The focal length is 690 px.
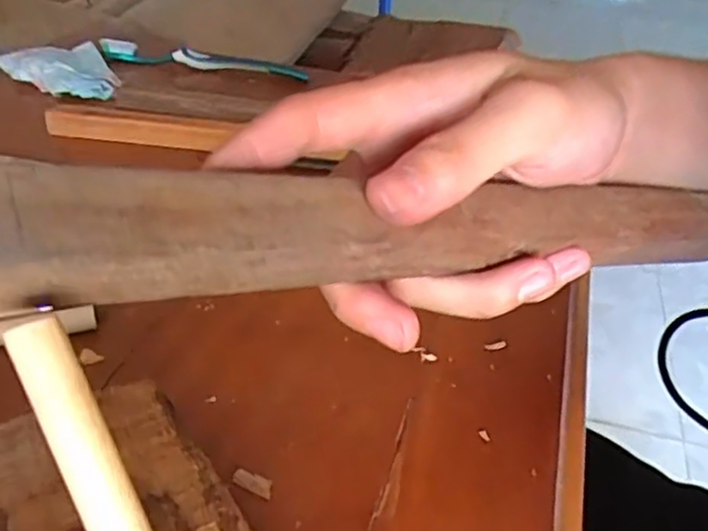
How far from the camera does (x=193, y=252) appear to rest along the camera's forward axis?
0.162 metres

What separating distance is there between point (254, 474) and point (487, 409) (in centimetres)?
10.9

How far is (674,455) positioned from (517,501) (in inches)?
41.75

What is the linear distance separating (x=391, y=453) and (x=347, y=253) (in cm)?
13.2

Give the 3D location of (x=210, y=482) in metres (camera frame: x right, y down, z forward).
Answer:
(-0.047, 0.071, 0.225)

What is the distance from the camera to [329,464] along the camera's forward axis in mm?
284

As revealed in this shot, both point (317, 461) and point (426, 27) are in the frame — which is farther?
point (426, 27)

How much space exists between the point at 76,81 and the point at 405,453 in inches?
17.26

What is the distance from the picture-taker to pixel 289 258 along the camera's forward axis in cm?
17.8

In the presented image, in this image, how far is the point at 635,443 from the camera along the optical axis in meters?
1.219

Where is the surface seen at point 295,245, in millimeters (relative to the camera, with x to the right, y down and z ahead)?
(-15, -5, 177)

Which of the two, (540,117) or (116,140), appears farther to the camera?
(116,140)

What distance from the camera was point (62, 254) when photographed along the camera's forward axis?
0.476ft

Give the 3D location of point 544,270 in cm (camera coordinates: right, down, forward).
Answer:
(6.2, 0.2, 22.5)

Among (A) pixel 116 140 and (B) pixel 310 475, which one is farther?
(A) pixel 116 140

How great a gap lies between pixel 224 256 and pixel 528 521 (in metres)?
0.174

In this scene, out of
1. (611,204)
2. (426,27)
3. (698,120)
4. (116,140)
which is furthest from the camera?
(426,27)

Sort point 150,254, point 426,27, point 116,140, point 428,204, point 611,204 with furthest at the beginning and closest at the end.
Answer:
point 426,27, point 116,140, point 611,204, point 428,204, point 150,254

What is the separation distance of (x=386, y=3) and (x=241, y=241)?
58.41 inches

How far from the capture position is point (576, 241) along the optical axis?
0.241m

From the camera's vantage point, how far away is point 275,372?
314mm

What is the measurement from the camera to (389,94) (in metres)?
0.222

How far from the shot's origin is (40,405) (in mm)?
140
